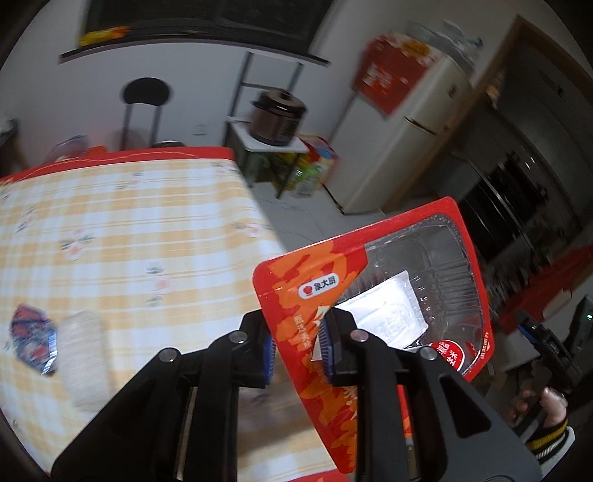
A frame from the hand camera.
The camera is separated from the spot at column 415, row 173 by 1.61 meters.
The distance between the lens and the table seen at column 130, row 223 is 0.31 meters.
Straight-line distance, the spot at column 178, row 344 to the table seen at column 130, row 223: 0.21 meters.
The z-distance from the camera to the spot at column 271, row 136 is 1.09 meters.
